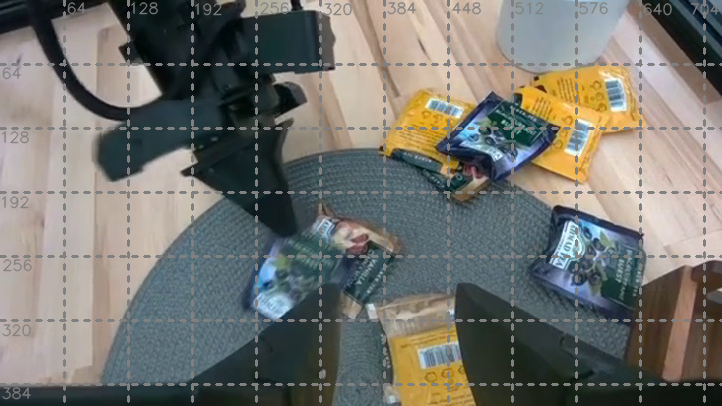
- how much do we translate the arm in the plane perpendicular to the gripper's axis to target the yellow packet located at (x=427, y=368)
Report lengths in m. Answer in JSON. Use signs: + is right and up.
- {"right_m": 0.030, "up_m": -0.116}
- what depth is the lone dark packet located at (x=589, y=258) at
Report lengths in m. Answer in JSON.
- {"value_m": 0.267}
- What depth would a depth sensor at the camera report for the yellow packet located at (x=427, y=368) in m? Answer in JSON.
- {"value_m": 0.258}
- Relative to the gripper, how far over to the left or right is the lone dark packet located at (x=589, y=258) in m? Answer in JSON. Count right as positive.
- {"right_m": 0.137}
